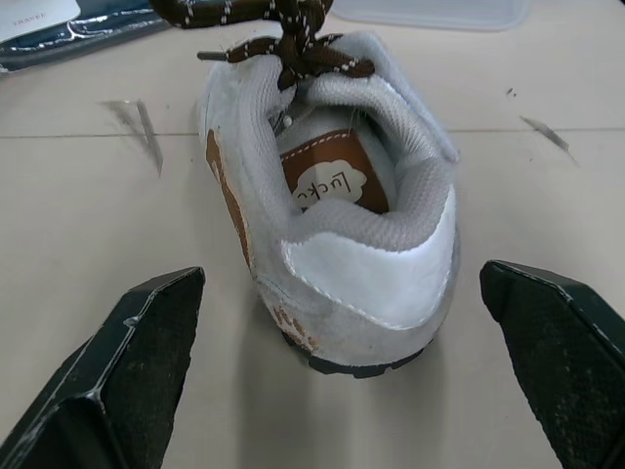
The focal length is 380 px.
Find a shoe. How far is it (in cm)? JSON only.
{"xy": [333, 166], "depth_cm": 11.1}
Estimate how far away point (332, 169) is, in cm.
11.1
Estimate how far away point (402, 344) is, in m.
0.100
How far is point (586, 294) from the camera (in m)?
0.070
